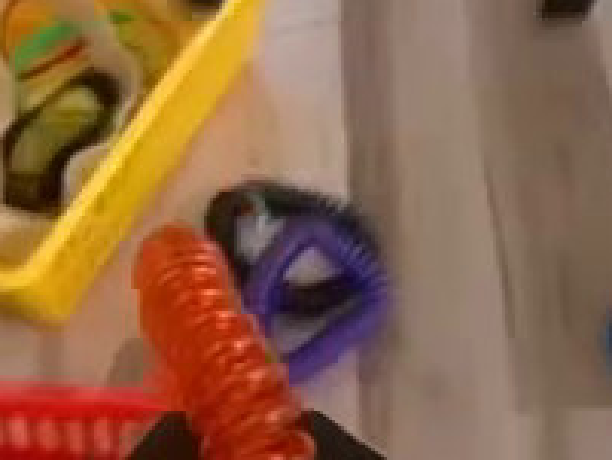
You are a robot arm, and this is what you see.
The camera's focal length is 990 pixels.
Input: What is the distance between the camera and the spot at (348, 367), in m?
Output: 0.297 m
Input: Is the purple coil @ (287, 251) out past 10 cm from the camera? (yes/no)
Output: yes
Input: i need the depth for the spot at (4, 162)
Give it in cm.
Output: 31.7 cm
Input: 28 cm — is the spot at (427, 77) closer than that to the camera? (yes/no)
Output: no
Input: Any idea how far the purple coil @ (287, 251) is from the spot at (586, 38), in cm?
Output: 14.3 cm
